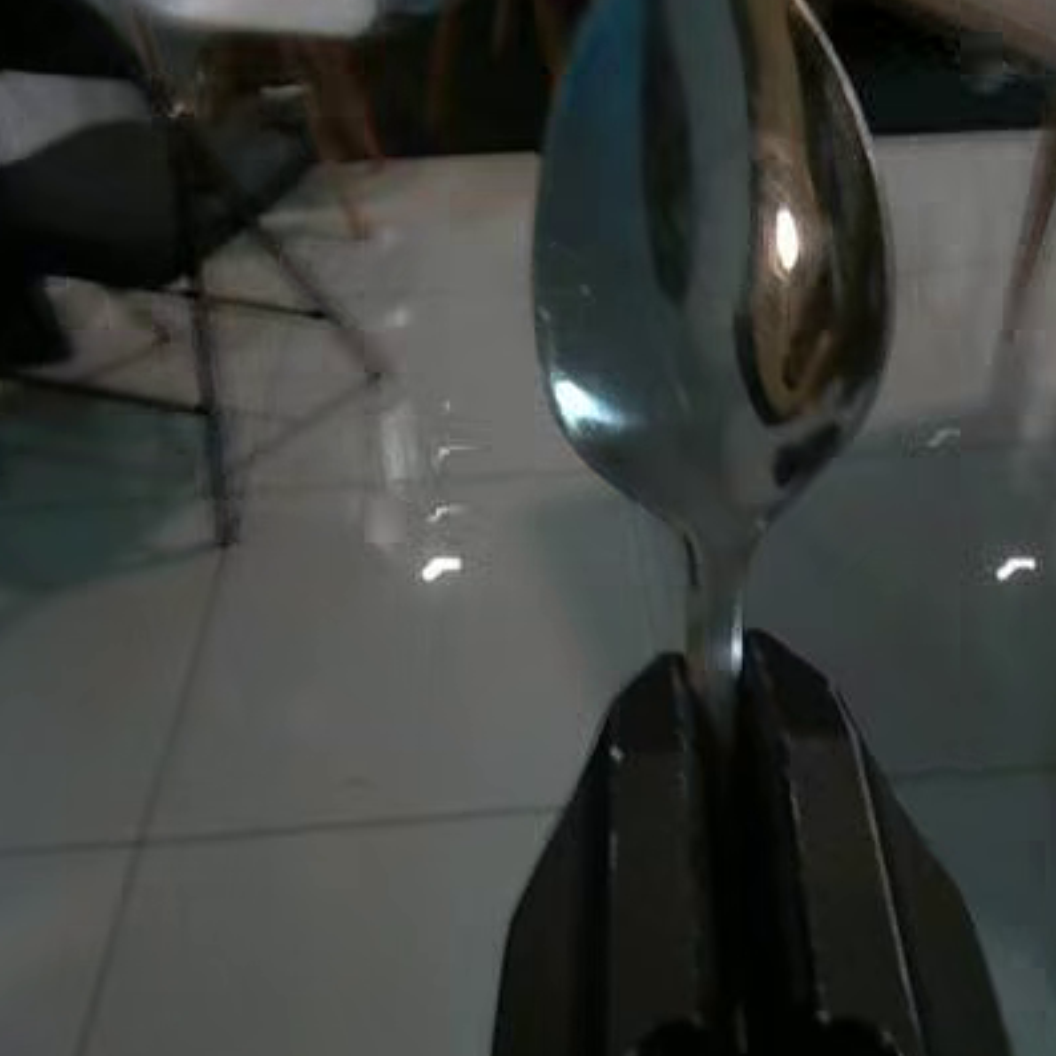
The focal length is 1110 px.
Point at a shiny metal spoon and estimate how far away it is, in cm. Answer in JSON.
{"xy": [706, 277], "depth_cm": 10.7}
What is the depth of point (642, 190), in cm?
10.9
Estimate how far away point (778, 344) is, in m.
0.107
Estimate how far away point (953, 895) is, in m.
0.074
